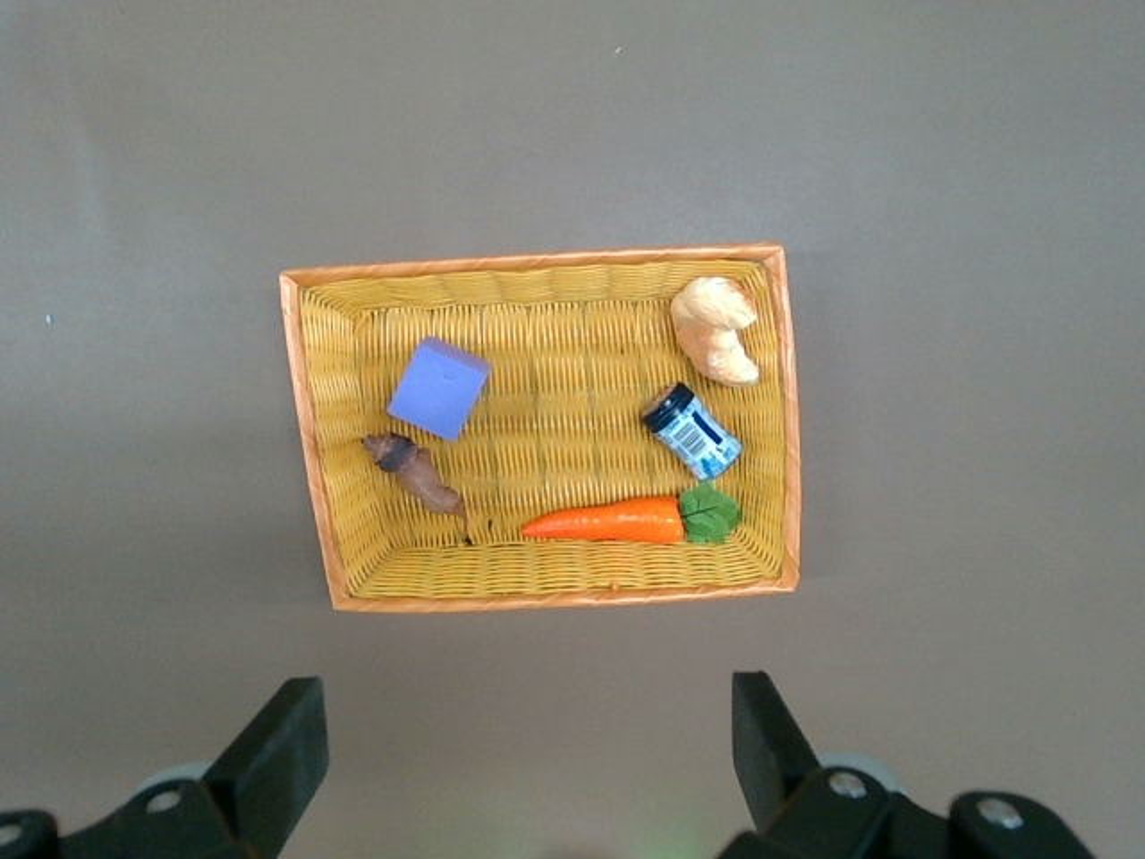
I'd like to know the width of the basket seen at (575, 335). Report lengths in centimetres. The basket seen at (575, 335): about 39.3 cm.
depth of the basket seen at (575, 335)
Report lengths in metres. It's 0.594 m away.
